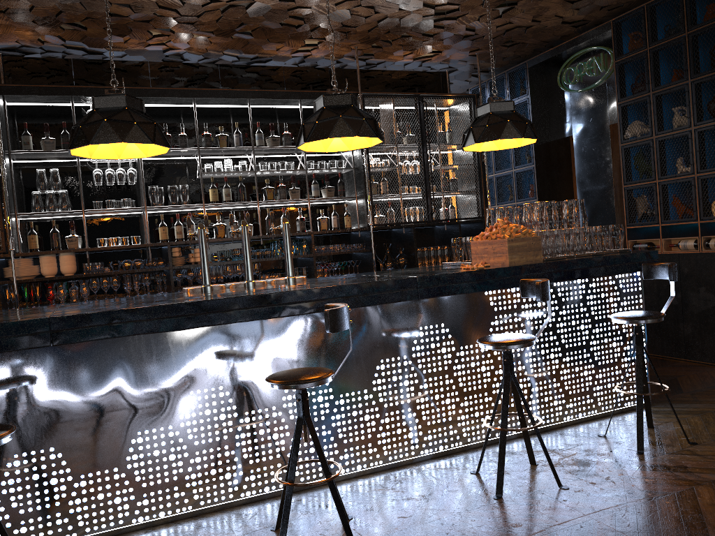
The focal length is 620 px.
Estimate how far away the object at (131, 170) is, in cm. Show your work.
Opposite edges: (130, 159), (132, 185)
Real span ≈ 25.1 cm
Span in the image = √((132 − 130)² + (185 − 159)²) = 26 px
Depth = focal length × real span ÷ span in the image = 620 × 25.1 ÷ 26 = 598.5 cm
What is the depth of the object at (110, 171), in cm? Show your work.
Opposite edges: (109, 160), (109, 185)
Real span ≈ 24.9 cm
Span in the image = 185 − 160 = 25 px
Depth = focal length × real span ÷ span in the image = 620 × 24.9 ÷ 25 = 617.5 cm
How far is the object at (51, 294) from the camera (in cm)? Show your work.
Opposite edges: (50, 283), (51, 305)
Real span ≈ 20.8 cm
Span in the image = √((51 − 50)² + (305 − 283)²) = 22 px
Depth = focal length × real span ÷ span in the image = 620 × 20.8 ÷ 22 = 586.2 cm
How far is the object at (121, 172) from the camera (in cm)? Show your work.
Opposite edges: (119, 159), (121, 185)
Real span ≈ 25.4 cm
Span in the image = √((121 − 119)² + (185 − 159)²) = 26 px
Depth = focal length × real span ÷ span in the image = 620 × 25.4 ÷ 26 = 605.7 cm
